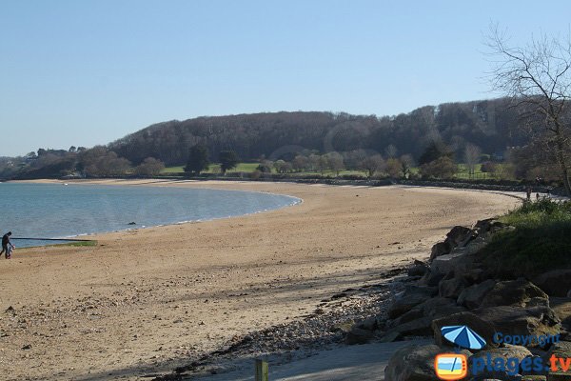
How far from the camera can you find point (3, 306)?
14.0 meters

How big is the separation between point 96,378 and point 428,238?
1553cm

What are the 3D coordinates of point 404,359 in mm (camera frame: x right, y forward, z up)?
(885, 4734, -1252)

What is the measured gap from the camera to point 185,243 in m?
25.4

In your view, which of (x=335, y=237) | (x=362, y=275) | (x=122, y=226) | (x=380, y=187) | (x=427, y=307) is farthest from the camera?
(x=380, y=187)

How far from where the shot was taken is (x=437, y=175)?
76000mm

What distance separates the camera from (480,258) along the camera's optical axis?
30.0ft

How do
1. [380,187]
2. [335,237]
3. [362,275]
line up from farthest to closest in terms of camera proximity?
[380,187]
[335,237]
[362,275]

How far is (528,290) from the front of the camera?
6.95 m

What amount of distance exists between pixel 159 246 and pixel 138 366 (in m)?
16.4

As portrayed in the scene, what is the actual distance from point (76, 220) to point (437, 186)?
1613 inches

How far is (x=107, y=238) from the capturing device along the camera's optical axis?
29.4m

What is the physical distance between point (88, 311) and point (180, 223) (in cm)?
2451

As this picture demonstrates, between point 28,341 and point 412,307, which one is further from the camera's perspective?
point 28,341

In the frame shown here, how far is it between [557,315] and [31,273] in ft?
53.9

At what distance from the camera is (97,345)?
10000mm

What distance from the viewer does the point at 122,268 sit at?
62.5 ft

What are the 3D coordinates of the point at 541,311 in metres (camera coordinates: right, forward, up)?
(2.37, 5.90, -1.12)

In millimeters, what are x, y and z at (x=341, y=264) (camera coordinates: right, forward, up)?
(1469, 16859, -1947)

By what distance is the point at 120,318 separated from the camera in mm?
11797

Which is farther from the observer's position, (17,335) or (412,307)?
(17,335)

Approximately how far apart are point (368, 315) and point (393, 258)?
305 inches
